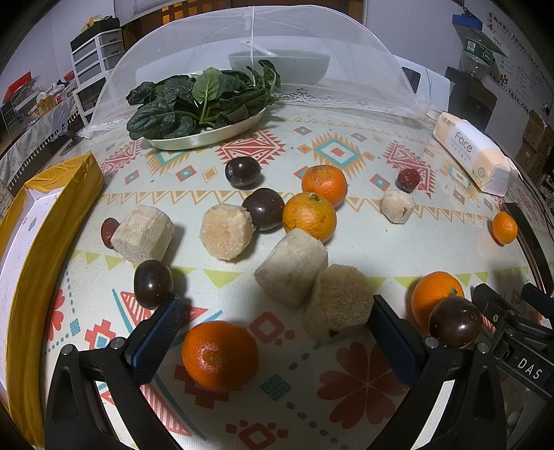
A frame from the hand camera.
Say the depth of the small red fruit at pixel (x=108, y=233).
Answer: 12.3 centimetres
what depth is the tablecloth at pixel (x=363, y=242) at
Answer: 13.7 centimetres
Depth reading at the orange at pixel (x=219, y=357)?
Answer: 7.3 centimetres
